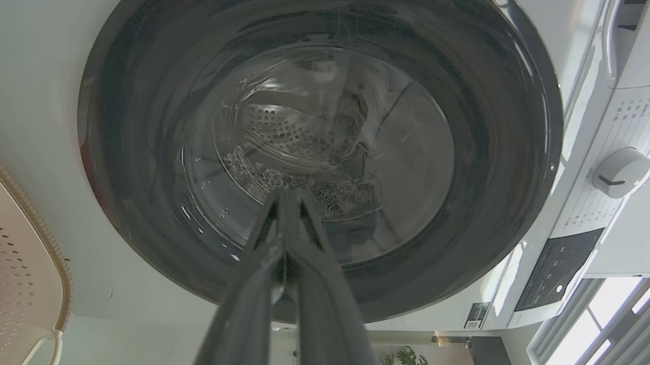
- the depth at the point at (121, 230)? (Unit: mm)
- 402 millimeters.
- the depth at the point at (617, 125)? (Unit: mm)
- 375 millimeters.
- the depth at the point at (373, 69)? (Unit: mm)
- 352 millimeters.
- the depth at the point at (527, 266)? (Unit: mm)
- 491 millimeters.
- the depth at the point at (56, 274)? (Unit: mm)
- 406 millimeters.
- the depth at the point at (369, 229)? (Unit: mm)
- 473 millimeters.
